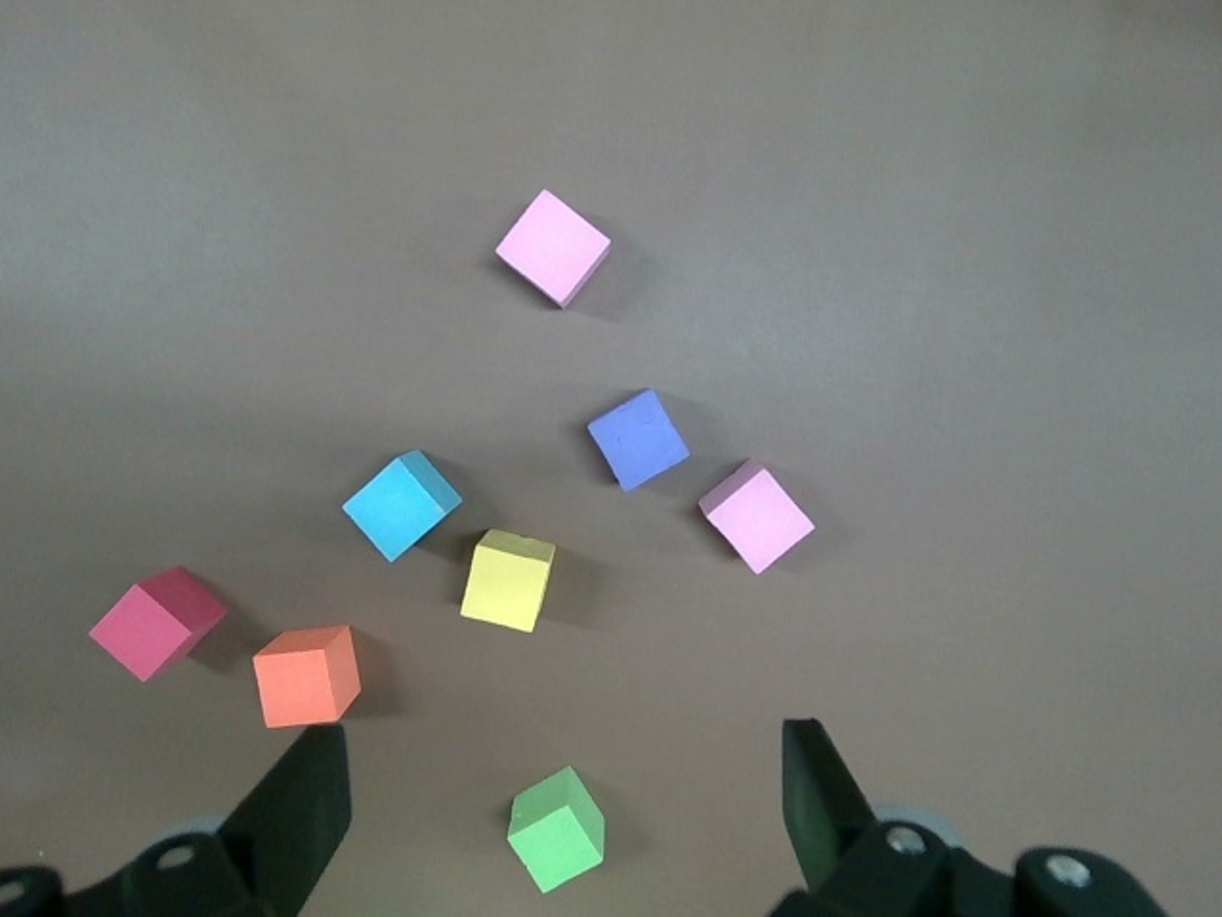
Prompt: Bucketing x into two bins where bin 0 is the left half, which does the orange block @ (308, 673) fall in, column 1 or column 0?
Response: column 0

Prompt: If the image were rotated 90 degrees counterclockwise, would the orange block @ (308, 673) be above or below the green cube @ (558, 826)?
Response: below

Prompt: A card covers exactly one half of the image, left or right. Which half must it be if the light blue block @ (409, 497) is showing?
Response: right

